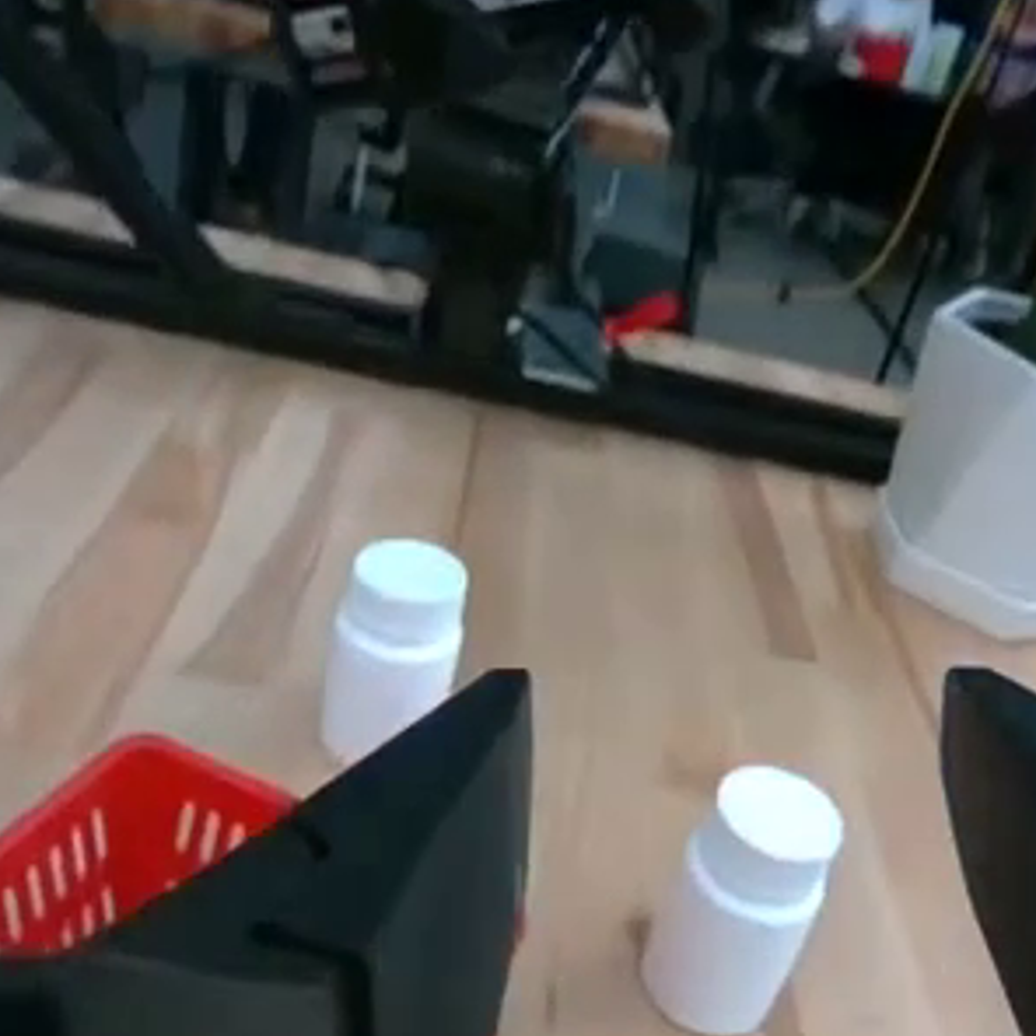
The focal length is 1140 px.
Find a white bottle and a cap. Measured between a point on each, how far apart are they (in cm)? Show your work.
White bottle: pixel (736, 922), depth ~ 30.4 cm
Cap: pixel (407, 575), depth ~ 35.7 cm
Offset across the image ~ 13.4 cm
Depth offset = 35.7 - 30.4 = 5.3 cm
Total distance = sqrt(offset across the image**2 + depth offset**2) = sqrt(13.4**2 + 5.3**2) = 14.4 cm
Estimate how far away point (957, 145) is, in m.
3.76
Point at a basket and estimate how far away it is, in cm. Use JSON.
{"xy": [152, 817], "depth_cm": 28.7}
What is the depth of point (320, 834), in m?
0.07
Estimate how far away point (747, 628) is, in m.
0.52
